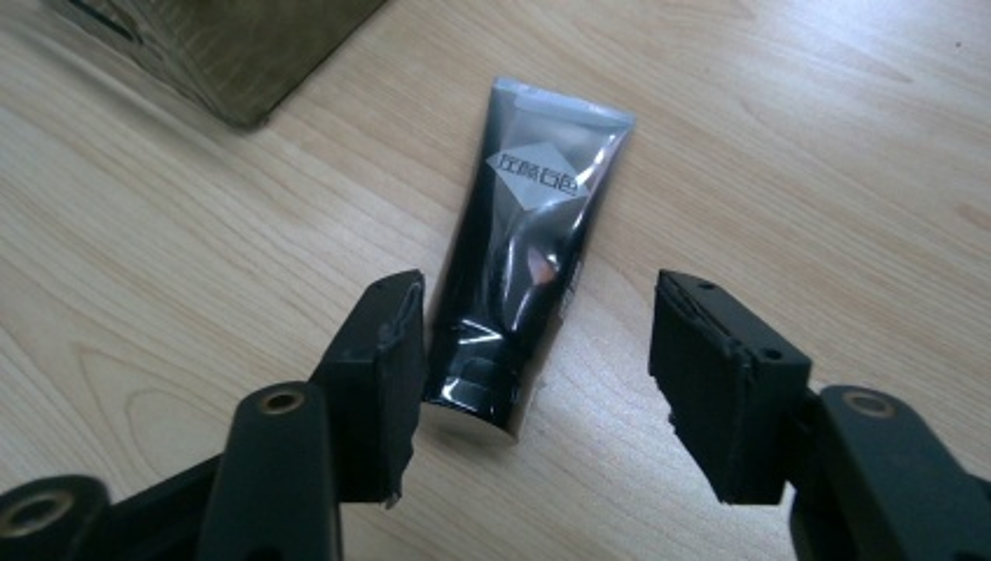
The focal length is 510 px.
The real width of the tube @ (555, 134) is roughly 4 centimeters.
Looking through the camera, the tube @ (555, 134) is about 19 centimeters away.
